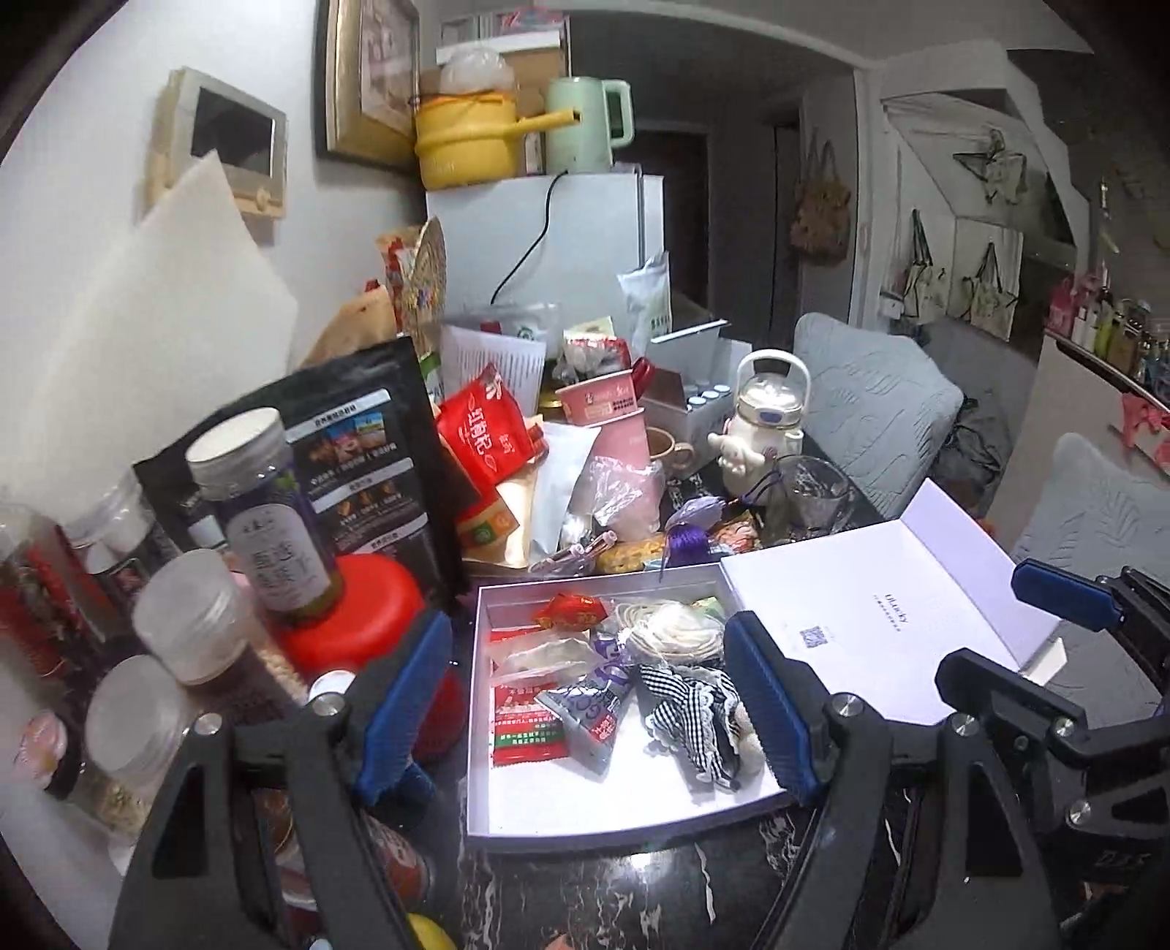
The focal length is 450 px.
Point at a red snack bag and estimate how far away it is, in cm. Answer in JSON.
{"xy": [570, 612], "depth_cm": 34.9}
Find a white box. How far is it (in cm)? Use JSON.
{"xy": [896, 595], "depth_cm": 31.9}
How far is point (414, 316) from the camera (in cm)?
53.4
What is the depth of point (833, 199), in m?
1.528
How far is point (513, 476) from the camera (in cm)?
46.0
